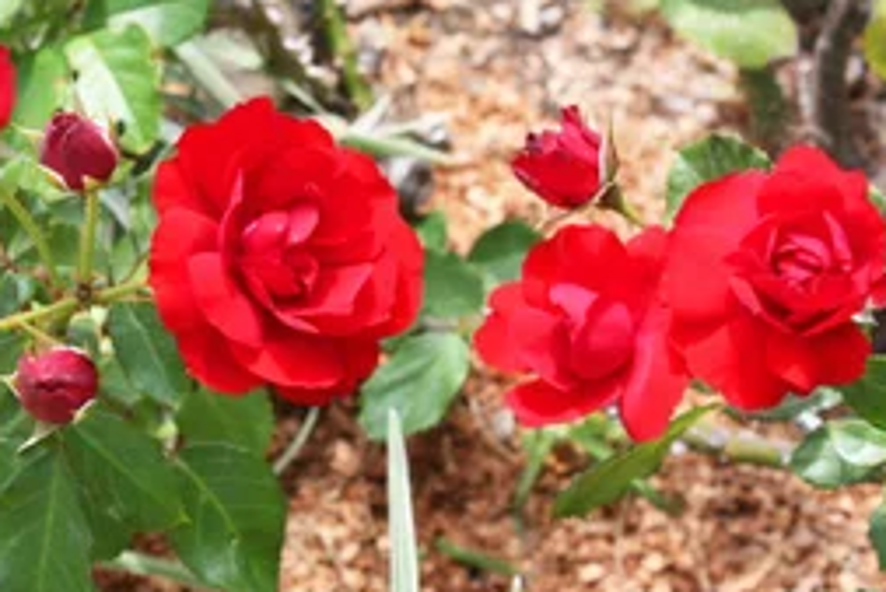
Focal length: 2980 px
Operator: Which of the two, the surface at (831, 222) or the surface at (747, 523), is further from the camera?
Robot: The surface at (747, 523)
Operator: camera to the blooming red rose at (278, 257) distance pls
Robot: 72.5 cm
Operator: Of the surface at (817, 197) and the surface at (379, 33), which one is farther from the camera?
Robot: The surface at (379, 33)
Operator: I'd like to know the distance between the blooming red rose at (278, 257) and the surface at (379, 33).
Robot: 46.4 cm
